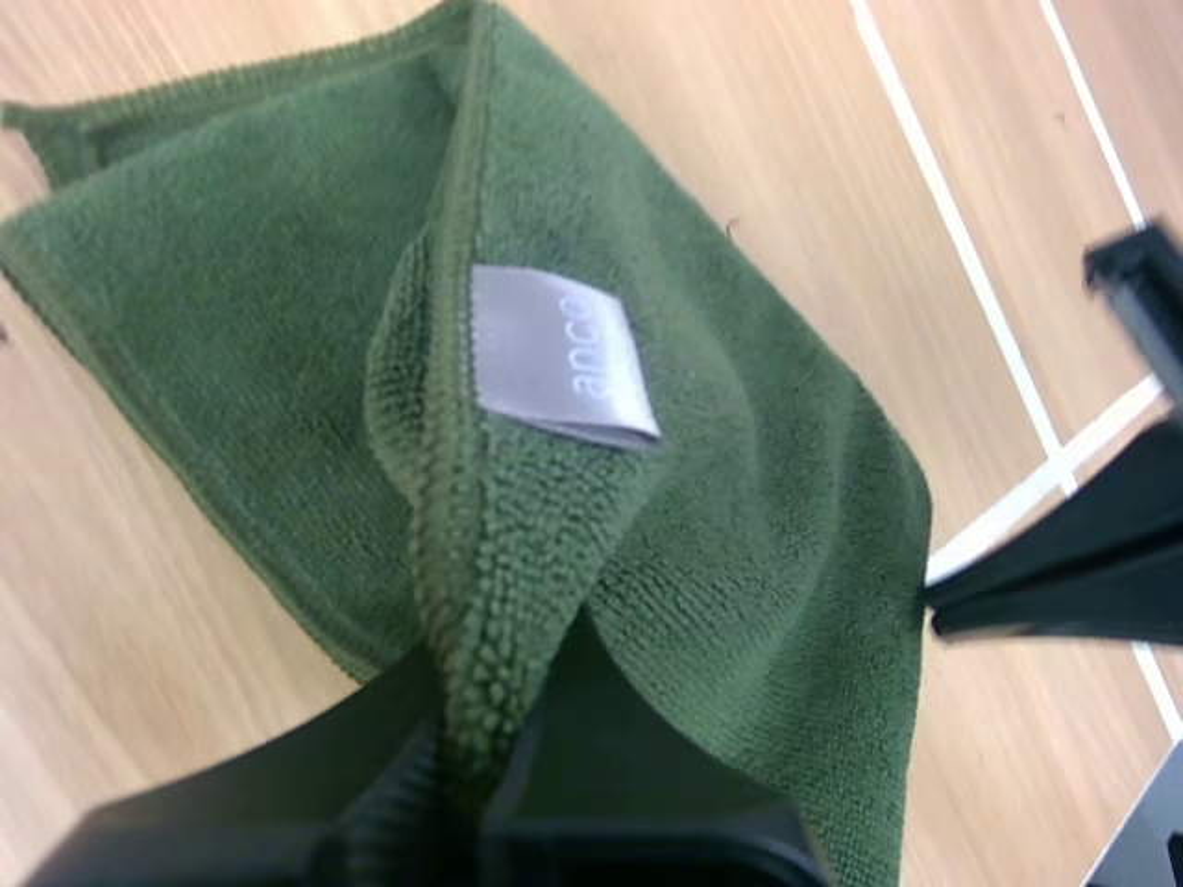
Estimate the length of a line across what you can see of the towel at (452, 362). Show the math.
Real span ≈ 24.3 cm
Edge pixels: (194, 80), (900, 852)
Apparent span = sqrt((900 - 194)^2 + (852 - 80)^2) = 1046 px
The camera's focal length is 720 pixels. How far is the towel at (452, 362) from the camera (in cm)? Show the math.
Depth = focal length * real span / apparent span = 720 * 24.3 / 1046 = 16.7 cm
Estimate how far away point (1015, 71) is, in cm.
34.8
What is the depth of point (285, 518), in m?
0.15
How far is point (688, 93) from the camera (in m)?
0.24
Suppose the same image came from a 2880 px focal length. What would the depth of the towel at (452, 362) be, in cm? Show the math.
Depth = focal length * real span / apparent span = 2880 * 24.3 / 1046 = 66.9 cm
